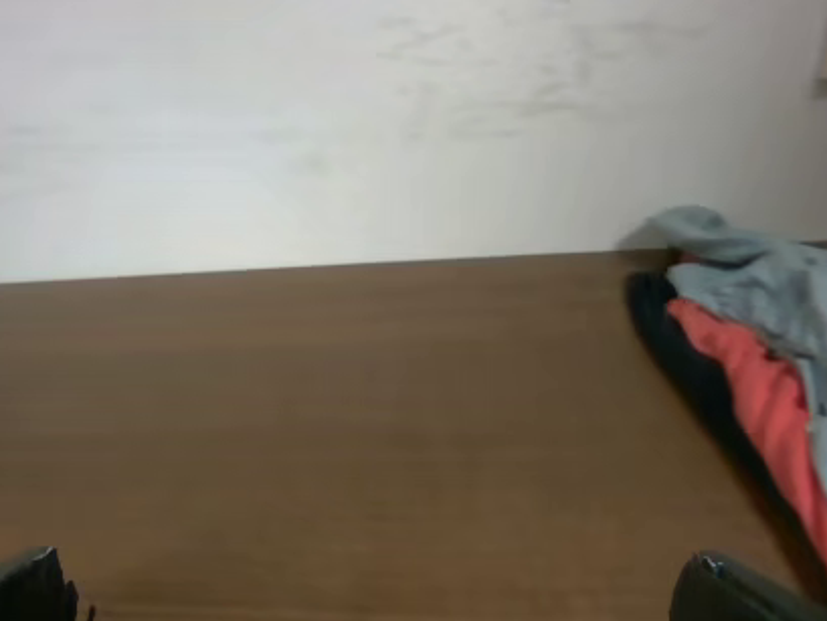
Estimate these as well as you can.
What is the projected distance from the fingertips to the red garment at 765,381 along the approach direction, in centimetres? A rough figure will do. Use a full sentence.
In the pointing direction, the distance still to close between the jaws and the red garment at 765,381 is 24 centimetres.
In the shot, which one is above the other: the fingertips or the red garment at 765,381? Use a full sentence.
The red garment at 765,381 appears above the fingertips in the shot.
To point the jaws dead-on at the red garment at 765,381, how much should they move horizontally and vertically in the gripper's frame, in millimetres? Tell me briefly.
Shift 213 millimetres to the right and 95 millimetres down.
